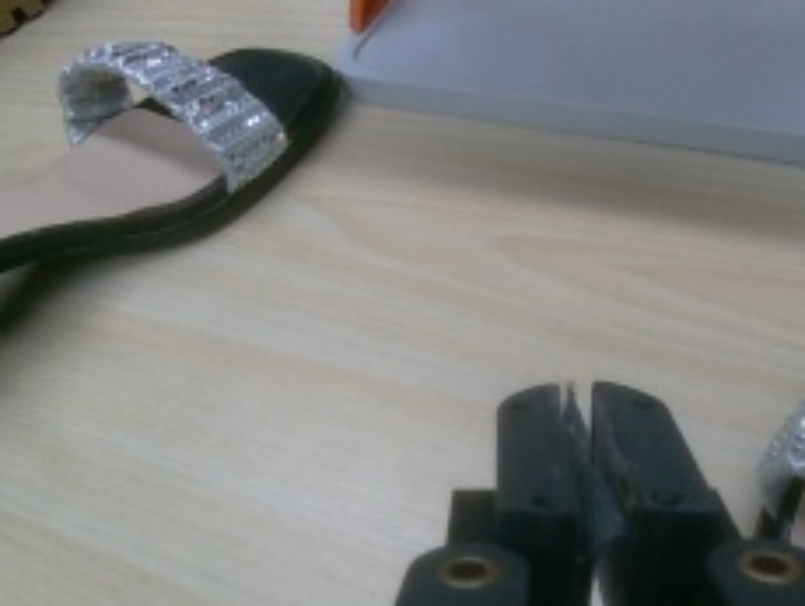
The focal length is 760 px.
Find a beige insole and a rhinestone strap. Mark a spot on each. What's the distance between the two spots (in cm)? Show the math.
Beige insole: pixel (145, 162), depth ≈ 30.2 cm
Rhinestone strap: pixel (204, 99), depth ≈ 28.6 cm
Offset across the image ≈ 3.6 cm
Depth offset = 30.2 - 28.6 = 1.6 cm
Total distance = √(offset across the image² + depth offset²) = √(3.6² + 1.6²) = 3.9 cm
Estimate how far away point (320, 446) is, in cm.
23.4
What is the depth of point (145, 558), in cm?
22.1
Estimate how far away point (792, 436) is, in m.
0.179
